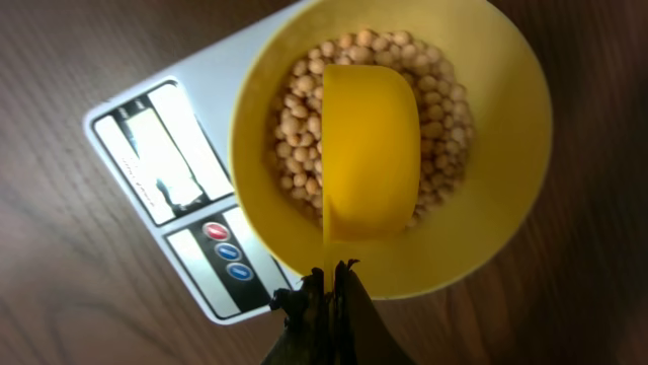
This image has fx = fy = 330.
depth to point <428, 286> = 136mm
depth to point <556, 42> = 196mm
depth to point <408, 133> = 97mm
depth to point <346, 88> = 97mm
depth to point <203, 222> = 190mm
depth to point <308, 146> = 149mm
